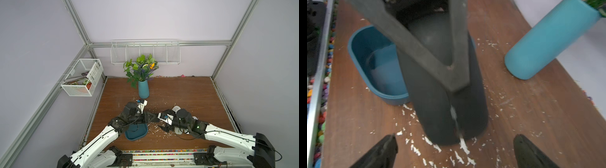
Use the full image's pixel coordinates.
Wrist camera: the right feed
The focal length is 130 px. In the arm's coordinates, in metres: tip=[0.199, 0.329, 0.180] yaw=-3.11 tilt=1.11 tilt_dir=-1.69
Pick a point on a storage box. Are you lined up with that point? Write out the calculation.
Storage box: at (377, 59)
Where the gripper would land, going straight down: (423, 159)
Gap right in the picture ≈ -0.128 m
Gap up in the picture ≈ 0.174 m
Picture right, in the arm's axes = (cos(yaw), sin(yaw)) = (cos(-3.11), sin(-3.11)) = (-1.000, -0.032)
Picture up, in the arm's axes = (-sin(yaw), cos(yaw)) = (0.032, -1.000)
Move = gap right × picture right + gap up × picture up = -0.128 × (-1.000, -0.032) + 0.174 × (0.032, -1.000) = (0.134, -0.170) m
Target = tip + move = (0.199, 0.329) + (0.134, -0.170) = (0.333, 0.159) m
Distance to move = √(0.134² + (-0.170)²) = 0.216 m
Lined up (within 0.02 m)? 0.216 ≥ 0.02, so no
